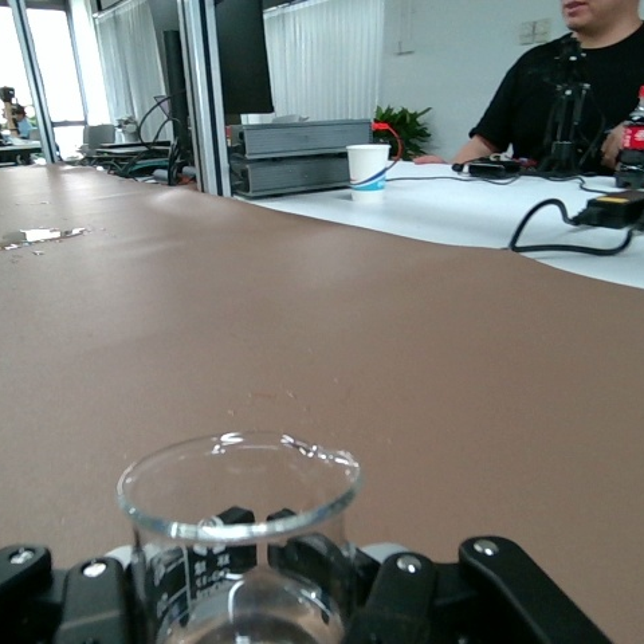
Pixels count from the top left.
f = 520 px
Q1. I'd like to know the width of the paper cup at pixel column 366, row 160. Tell me briefly.
A1. 0.06m

Q2. Which one is closer up, the paper cup at pixel column 366, row 160 or the metal post at pixel column 47, row 153? Answer in a sentence.
A2. The paper cup is nearer the lens.

Q3. How long do you think the paper cup at pixel column 366, row 160 is? Tell me briefly.
A3. Somewhere around 0.09m.

